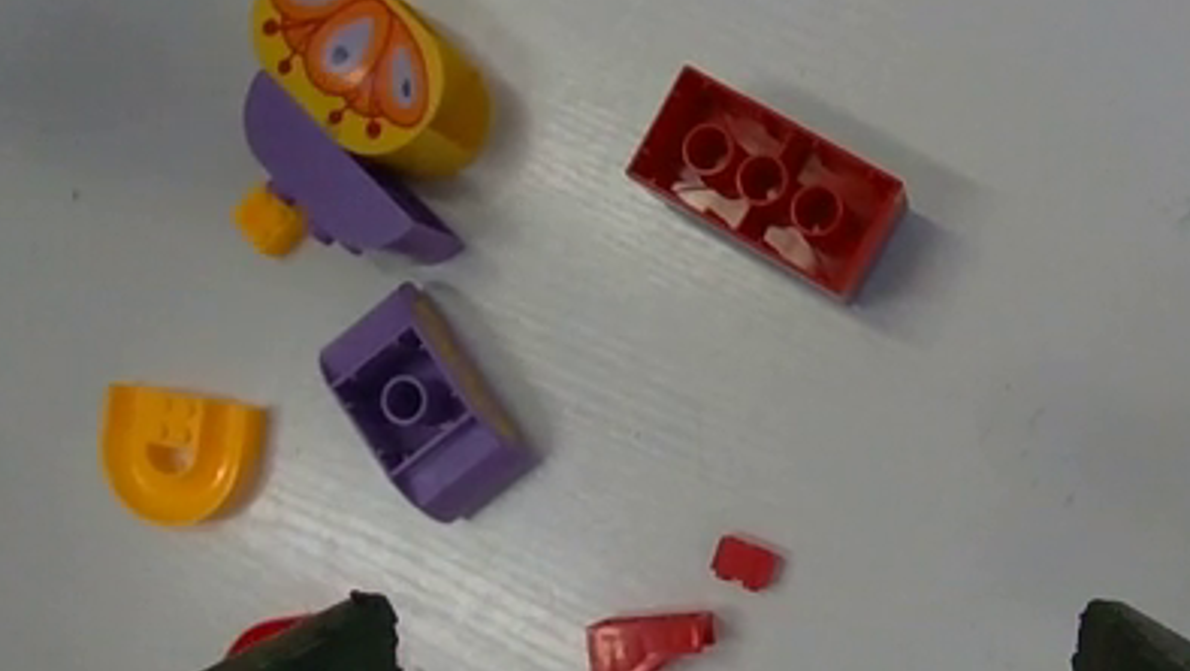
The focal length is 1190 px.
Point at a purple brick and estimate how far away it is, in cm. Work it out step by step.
Location: (397, 370)
Edge pixels: (363, 318), (485, 501)
Size in pixels = √((485 - 363)² + (501 - 318)²) = 220 px
Actual size ≈ 6.0 cm
Distance from the camera = focal length × actual size / size in pixels = 1190 × 6.0 / 220 = 32.5 cm
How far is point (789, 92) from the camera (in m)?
0.324
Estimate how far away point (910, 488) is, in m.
0.320
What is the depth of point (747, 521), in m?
0.328
